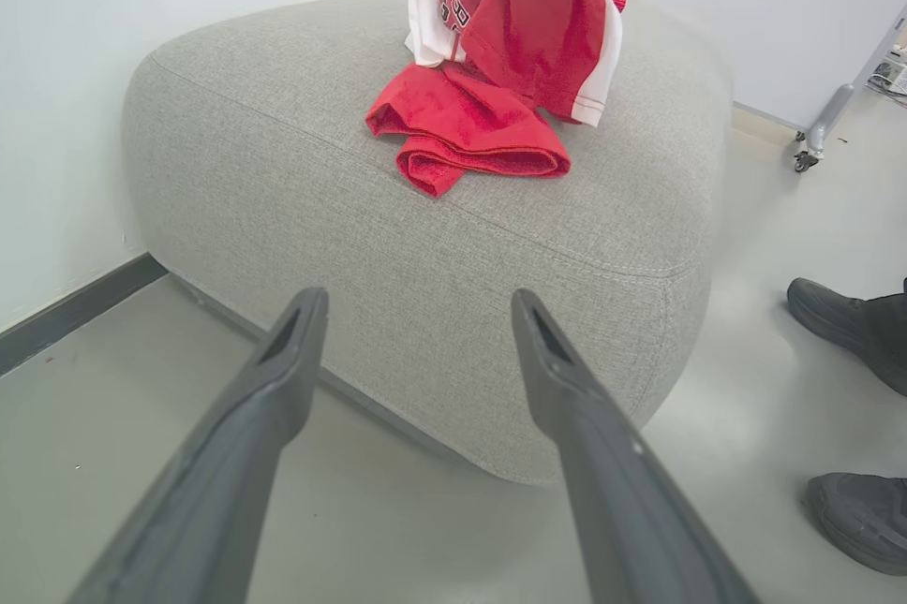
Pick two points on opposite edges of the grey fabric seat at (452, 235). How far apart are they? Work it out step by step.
Real size ≈ 52.9 cm
Edge pixels: (141, 225), (709, 244)
Apparent size = √((709 − 141)² + (244 − 225)²) = 568 px
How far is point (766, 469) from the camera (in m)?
0.586
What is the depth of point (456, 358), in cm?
35.3
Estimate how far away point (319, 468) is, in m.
0.492
